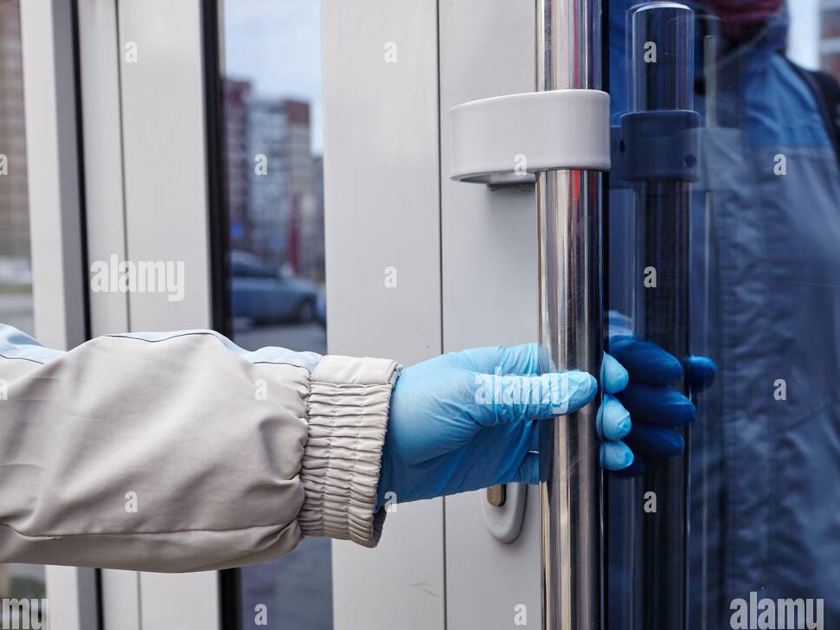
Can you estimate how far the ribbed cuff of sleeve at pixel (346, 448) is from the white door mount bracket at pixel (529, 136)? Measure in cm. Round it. 21 cm.
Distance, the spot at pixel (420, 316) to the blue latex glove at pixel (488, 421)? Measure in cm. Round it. 14 cm.
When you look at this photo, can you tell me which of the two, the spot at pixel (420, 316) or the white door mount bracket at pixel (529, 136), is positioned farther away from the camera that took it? The spot at pixel (420, 316).
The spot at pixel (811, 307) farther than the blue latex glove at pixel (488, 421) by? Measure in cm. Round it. 23 cm.
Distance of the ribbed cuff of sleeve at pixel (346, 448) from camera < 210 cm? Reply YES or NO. YES.
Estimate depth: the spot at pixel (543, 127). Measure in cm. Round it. 86 cm.
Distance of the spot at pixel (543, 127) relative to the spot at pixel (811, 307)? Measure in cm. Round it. 39 cm.
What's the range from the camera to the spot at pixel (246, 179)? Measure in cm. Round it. 121 cm.
